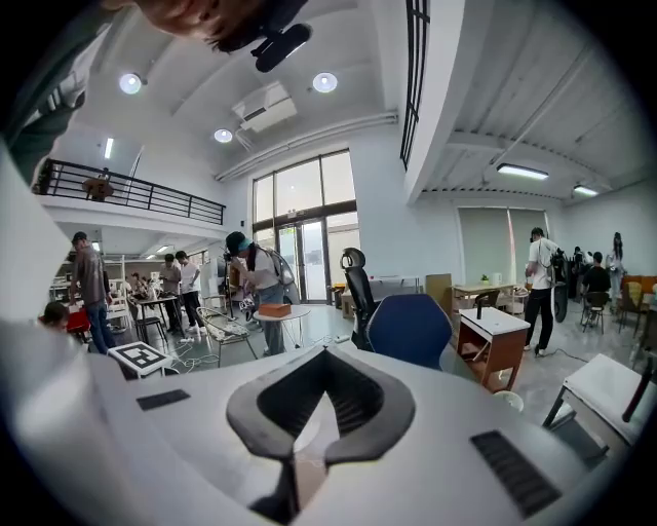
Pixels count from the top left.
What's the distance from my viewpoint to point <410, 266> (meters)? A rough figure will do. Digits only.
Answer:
3.1
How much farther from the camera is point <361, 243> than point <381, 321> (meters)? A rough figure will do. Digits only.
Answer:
2.7
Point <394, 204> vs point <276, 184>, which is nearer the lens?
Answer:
point <394, 204>
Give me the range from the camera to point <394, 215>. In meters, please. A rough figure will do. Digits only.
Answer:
3.2
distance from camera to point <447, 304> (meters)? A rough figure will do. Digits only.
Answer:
2.8
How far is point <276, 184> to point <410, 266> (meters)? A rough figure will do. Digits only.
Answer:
4.4
